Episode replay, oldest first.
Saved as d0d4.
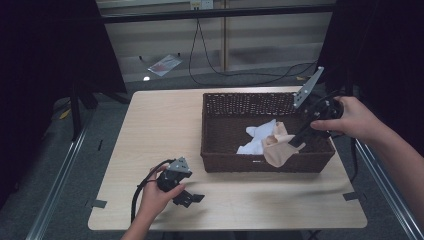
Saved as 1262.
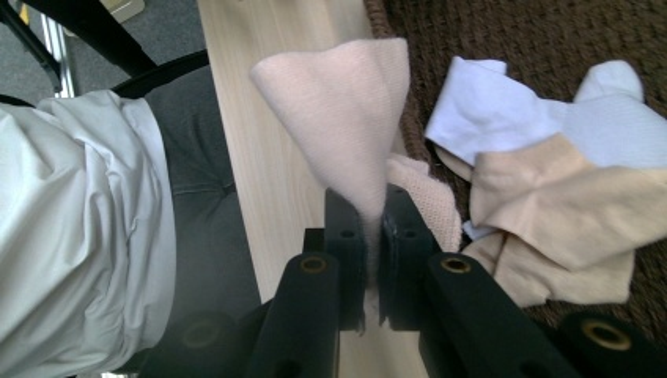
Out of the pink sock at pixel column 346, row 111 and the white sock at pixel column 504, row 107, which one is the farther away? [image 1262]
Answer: Of the pink sock at pixel column 346, row 111 and the white sock at pixel column 504, row 107, the more remote from the camera is the white sock.
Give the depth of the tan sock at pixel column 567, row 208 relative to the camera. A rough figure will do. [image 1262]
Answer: The camera is separated from the tan sock at pixel column 567, row 208 by 24 cm.
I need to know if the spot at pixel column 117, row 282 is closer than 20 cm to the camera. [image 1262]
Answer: No.
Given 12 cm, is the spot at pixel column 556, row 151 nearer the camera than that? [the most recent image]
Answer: No.
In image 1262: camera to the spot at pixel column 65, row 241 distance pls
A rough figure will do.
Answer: Measured from the camera, the spot at pixel column 65, row 241 is 32 cm away.
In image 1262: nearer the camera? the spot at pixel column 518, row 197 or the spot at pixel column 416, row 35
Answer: For the spot at pixel column 518, row 197 versus the spot at pixel column 416, row 35, closer to the camera is the spot at pixel column 518, row 197.
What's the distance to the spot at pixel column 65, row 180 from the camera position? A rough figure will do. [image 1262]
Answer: The picture puts the spot at pixel column 65, row 180 at a depth of 35 cm.
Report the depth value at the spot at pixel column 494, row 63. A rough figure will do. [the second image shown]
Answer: The depth of the spot at pixel column 494, row 63 is 29 cm.
